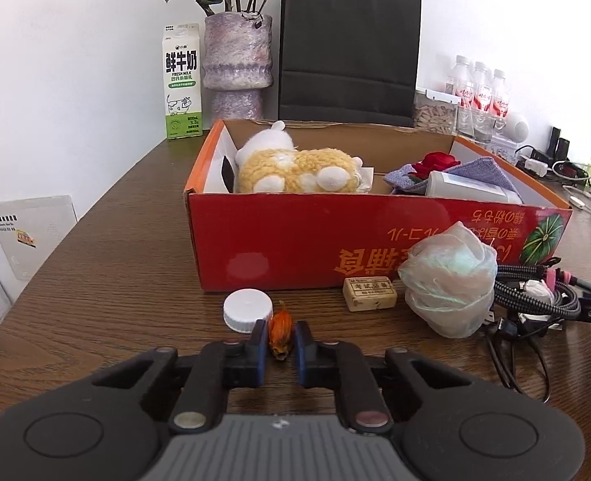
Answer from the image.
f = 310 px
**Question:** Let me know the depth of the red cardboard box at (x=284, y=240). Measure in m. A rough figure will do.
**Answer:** Approx. 0.18 metres

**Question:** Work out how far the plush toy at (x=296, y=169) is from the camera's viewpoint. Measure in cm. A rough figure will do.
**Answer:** Approx. 24 centimetres

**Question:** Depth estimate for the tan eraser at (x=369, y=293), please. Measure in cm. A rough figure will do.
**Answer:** Approx. 19 centimetres

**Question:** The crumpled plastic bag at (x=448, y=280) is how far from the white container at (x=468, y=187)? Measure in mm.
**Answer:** Approx. 107 millimetres

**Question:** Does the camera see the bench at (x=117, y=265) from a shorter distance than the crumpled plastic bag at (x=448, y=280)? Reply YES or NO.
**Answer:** NO

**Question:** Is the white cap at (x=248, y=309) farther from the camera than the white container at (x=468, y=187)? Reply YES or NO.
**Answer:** NO

